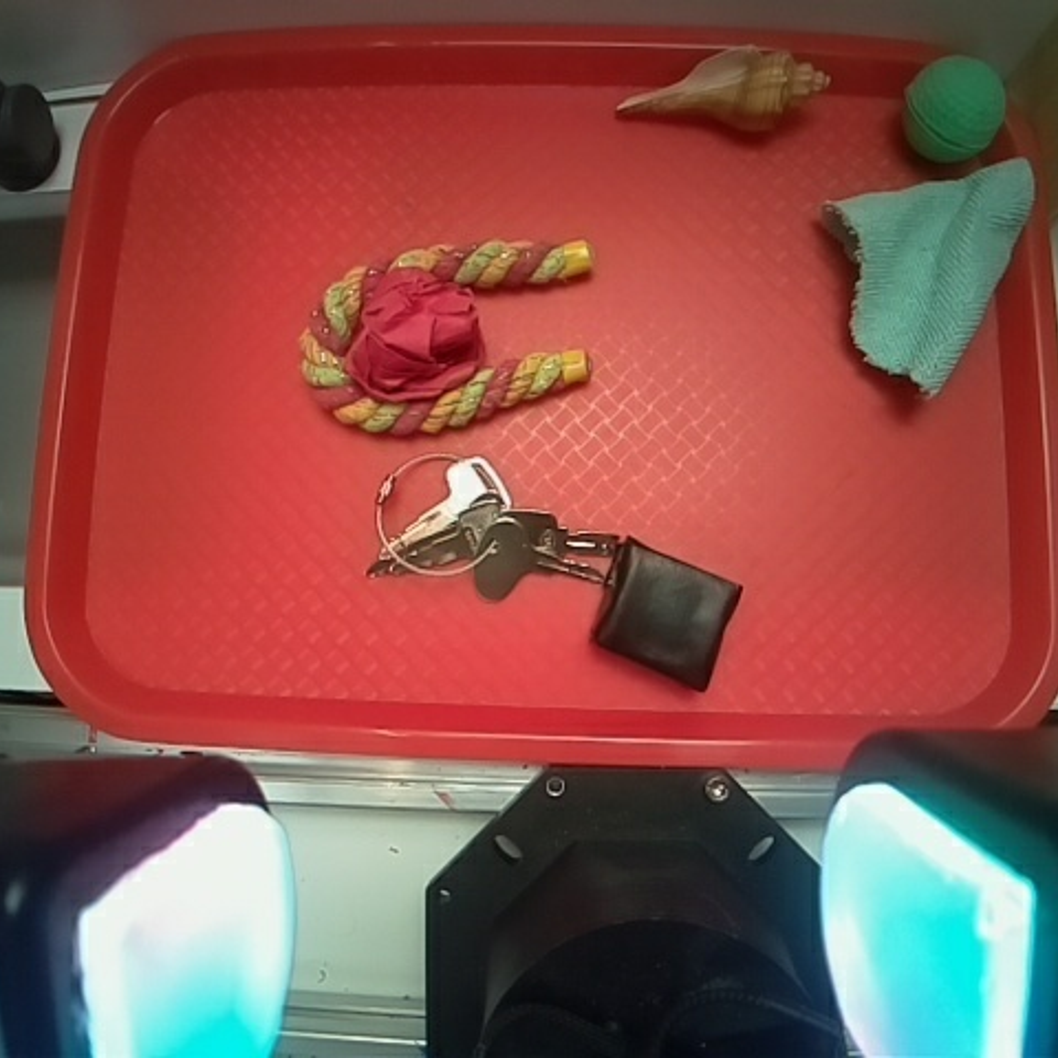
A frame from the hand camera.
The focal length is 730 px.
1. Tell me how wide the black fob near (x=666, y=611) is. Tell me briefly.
46 mm, roughly.
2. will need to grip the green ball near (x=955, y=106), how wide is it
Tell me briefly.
I'd put it at 41 mm.
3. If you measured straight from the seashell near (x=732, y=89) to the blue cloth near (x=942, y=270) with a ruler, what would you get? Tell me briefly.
Straight line: 111 mm.
